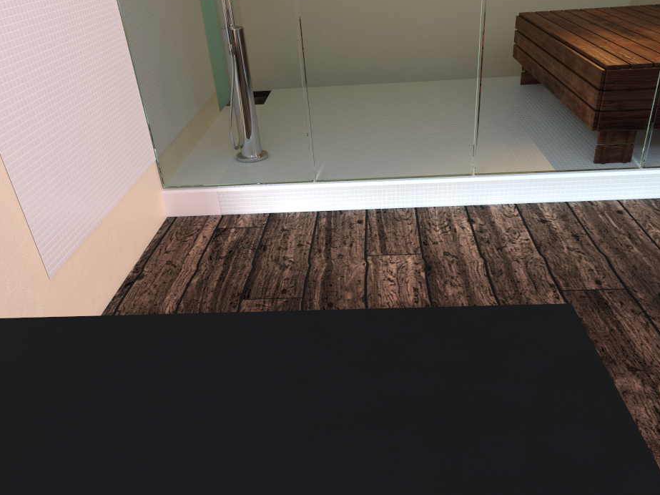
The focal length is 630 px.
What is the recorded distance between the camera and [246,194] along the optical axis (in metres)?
2.78

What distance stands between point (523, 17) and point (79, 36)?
5.16 ft

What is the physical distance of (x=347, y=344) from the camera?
0.54 metres

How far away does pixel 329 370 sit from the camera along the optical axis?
20.2 inches

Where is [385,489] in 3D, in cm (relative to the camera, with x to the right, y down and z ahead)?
(4, 16, 40)

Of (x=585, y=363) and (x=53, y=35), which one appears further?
(x=53, y=35)

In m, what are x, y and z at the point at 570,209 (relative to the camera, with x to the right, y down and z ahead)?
(1.00, -0.16, 2.65)

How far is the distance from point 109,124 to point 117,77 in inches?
8.7

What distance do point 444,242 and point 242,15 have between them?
1153mm

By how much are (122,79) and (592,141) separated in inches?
73.9

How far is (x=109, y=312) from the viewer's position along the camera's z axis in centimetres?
214

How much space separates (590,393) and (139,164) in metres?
2.33

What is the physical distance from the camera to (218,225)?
2732 millimetres

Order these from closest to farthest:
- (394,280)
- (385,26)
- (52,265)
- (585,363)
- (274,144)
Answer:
(585,363)
(52,265)
(394,280)
(385,26)
(274,144)

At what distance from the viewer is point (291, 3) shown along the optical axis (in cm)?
242

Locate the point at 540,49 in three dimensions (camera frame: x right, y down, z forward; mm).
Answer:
(802, -750, 2447)

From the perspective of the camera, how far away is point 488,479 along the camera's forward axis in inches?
15.9

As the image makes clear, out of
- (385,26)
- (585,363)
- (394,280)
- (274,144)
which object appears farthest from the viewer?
(274,144)

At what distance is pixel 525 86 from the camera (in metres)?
2.51

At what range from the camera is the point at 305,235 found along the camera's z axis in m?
2.58

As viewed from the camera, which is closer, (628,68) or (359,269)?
(359,269)

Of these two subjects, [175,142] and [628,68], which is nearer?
[628,68]

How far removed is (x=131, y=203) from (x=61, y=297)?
2.17 feet
